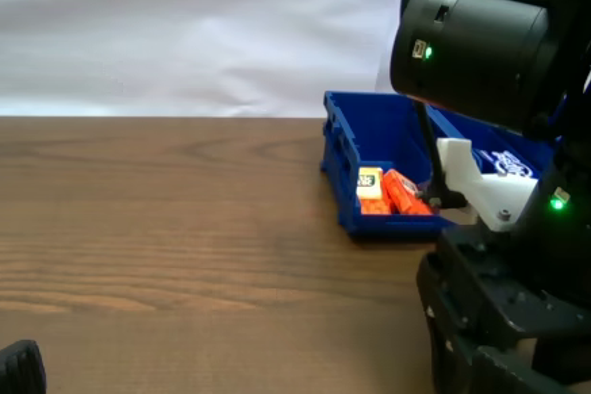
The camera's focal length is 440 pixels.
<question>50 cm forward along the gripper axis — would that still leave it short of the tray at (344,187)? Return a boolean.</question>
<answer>False</answer>
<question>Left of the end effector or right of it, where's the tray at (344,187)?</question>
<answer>Confirmed: right.</answer>
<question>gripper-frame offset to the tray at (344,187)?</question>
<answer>Move 6.8 cm to the right, 8.3 cm down and 29.4 cm forward.</answer>
